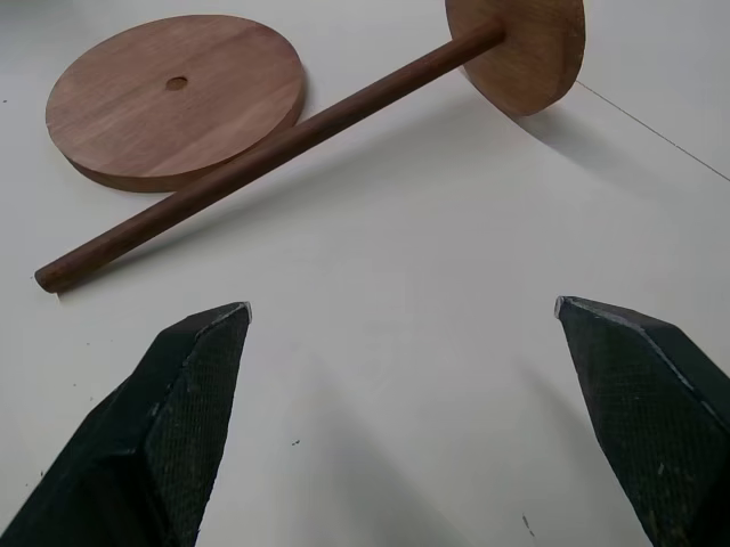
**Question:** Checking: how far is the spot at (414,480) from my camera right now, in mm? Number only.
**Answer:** 145

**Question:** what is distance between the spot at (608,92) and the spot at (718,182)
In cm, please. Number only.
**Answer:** 7.8

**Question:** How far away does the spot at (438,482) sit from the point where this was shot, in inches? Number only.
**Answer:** 5.7

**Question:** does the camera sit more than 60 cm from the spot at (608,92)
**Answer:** No

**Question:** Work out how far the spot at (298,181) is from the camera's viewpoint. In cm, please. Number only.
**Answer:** 22.0

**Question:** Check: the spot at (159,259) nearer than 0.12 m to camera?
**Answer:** No

